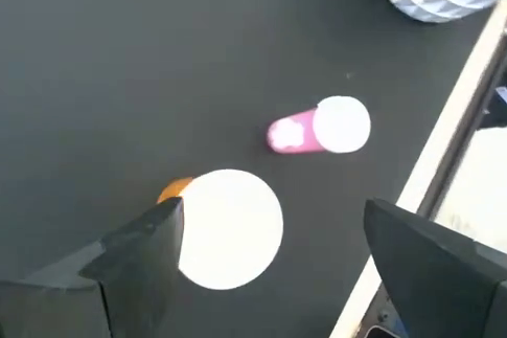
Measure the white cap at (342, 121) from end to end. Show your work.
Real size: about 2.6 cm
Endpoints: (342, 96), (342, 152)
Size in pixels = 152 - 96 = 56 px
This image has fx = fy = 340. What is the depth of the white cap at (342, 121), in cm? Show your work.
Depth = focal length * real size / size in pixels = 340 * 2.6 / 56 = 15.8 cm
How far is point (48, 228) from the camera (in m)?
0.165
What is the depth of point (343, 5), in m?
0.245
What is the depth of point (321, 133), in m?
0.159
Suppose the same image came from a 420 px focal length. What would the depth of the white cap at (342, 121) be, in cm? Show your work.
Depth = focal length * real size / size in pixels = 420 * 2.6 / 56 = 19.5 cm
